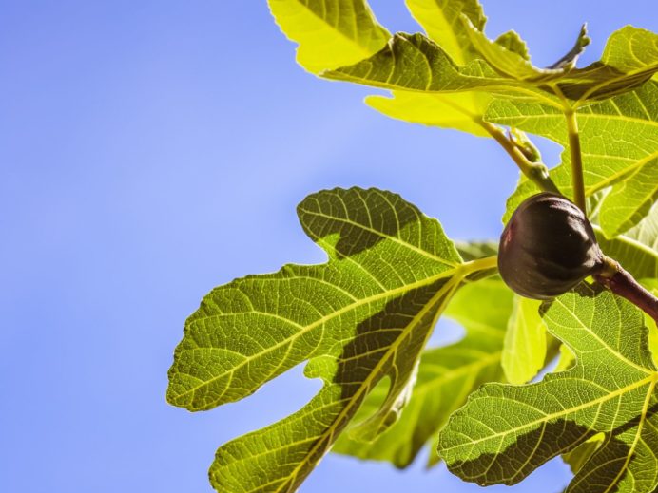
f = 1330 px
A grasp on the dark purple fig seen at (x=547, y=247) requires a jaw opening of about 0.043 metres.
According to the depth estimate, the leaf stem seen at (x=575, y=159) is 0.593 metres from the camera.
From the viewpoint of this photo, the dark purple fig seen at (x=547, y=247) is 0.533 metres away.
